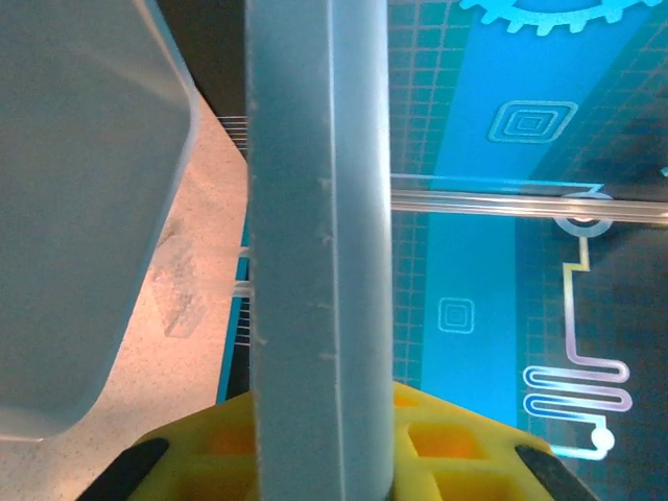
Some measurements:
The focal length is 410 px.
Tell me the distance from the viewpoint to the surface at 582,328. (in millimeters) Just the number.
843
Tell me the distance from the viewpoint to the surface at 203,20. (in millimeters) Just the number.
514
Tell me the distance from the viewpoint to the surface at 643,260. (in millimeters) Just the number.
867
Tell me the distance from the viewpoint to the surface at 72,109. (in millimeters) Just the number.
284
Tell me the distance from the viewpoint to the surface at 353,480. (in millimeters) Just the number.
52
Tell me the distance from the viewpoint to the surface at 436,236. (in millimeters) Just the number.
925
